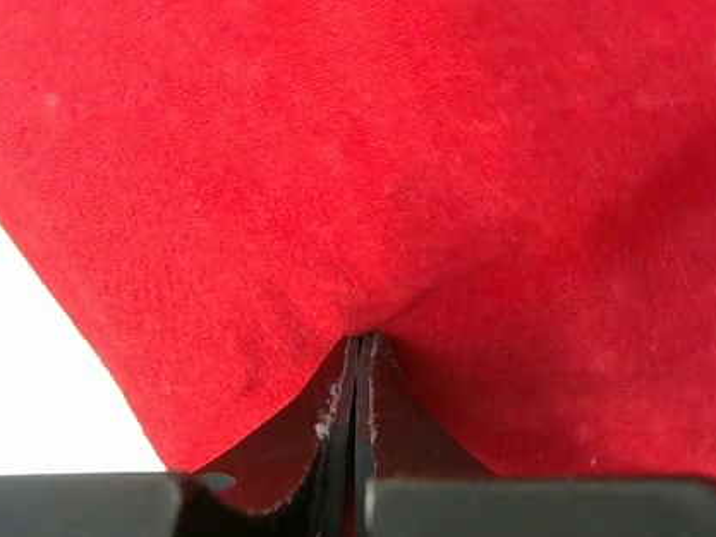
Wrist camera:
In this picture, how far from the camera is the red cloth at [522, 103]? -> 4.7 inches
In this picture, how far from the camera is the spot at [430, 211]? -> 5.0 inches
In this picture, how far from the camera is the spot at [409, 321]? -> 5.5 inches
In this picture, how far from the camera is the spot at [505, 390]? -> 5.5 inches
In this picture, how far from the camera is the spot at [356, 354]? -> 5.2 inches
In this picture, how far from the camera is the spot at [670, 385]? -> 5.3 inches
